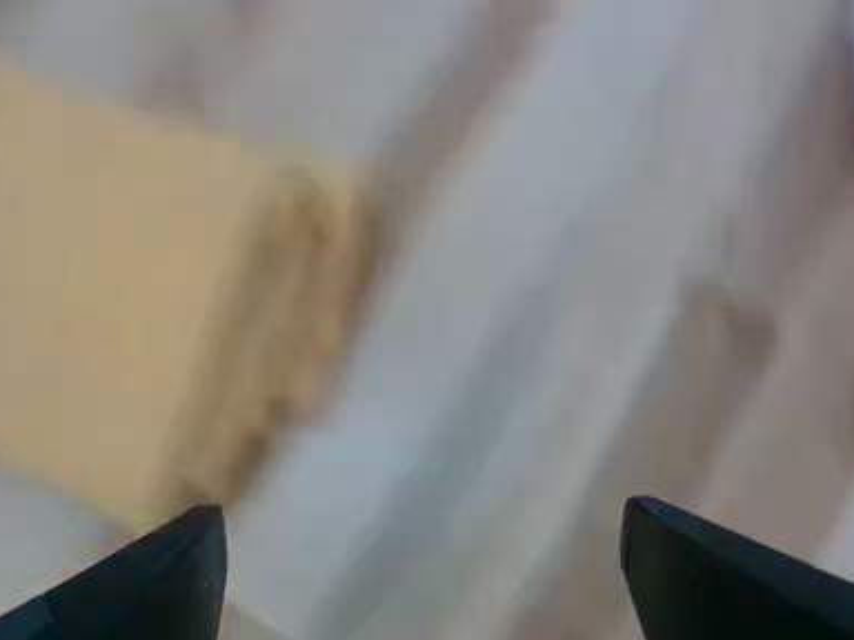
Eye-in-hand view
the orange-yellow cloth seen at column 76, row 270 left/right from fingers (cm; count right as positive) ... -10.1
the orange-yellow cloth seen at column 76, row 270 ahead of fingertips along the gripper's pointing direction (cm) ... 13.8
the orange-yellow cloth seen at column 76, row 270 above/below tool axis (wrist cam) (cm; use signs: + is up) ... 1.8
